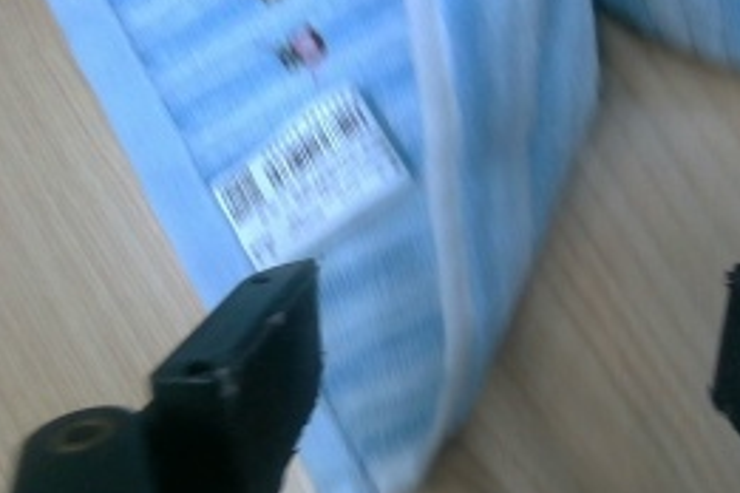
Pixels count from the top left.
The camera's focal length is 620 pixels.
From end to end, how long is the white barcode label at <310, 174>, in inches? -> 1.6
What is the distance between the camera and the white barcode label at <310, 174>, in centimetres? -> 14.1
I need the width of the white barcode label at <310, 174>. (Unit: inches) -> 1.0
